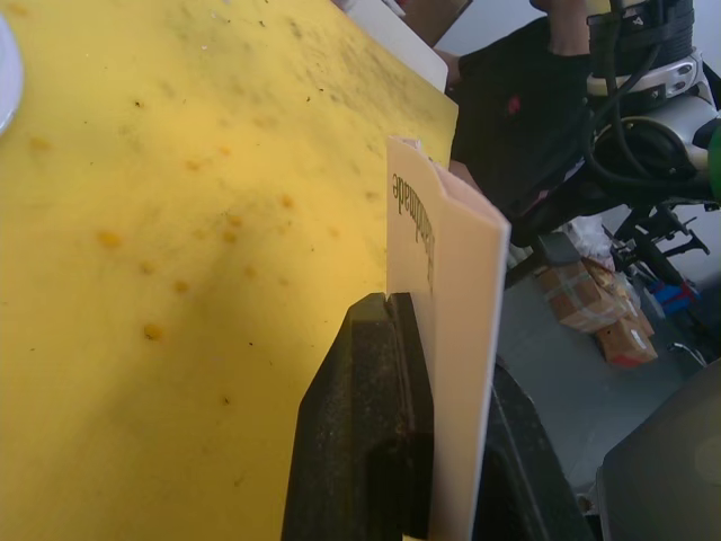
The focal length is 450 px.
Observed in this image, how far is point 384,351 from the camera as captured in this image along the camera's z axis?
6.9 cm

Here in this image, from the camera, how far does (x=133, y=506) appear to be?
9.3cm

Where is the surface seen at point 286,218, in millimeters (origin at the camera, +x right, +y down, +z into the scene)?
(-29, -21, 179)

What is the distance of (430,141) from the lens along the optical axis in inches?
13.12

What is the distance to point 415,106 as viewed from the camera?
35.3 cm

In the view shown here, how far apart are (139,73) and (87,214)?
3.00 inches

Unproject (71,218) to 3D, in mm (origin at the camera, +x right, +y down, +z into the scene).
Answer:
(-78, -14, 120)

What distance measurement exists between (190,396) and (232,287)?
0.039 meters

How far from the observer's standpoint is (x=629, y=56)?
0.965 ft

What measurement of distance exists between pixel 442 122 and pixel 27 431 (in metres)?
0.352

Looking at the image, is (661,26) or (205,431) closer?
(205,431)

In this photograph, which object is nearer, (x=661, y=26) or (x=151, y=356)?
(x=151, y=356)

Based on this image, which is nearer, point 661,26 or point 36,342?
point 36,342

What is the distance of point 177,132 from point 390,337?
0.134 metres

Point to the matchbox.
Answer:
(452, 303)

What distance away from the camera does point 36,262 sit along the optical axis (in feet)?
0.353

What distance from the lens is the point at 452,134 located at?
370mm

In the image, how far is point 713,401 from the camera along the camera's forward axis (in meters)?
0.183
